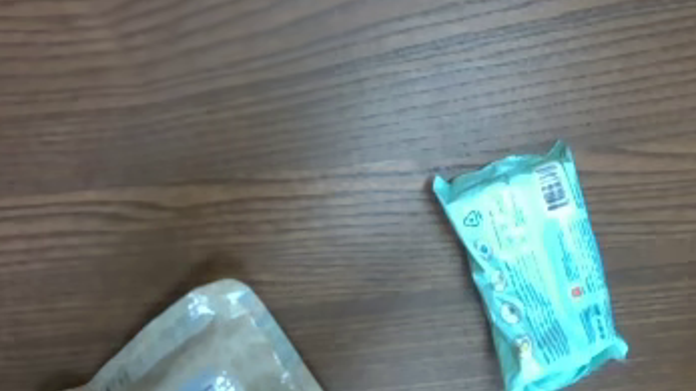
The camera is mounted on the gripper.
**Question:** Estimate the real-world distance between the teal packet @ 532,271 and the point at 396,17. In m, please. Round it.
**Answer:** About 0.16 m

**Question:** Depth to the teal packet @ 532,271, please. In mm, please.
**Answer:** About 336 mm

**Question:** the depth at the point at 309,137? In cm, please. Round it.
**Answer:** About 36 cm

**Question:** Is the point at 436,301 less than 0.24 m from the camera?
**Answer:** No

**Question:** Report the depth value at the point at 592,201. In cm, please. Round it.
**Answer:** About 36 cm

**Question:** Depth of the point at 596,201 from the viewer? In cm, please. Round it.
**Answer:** About 36 cm

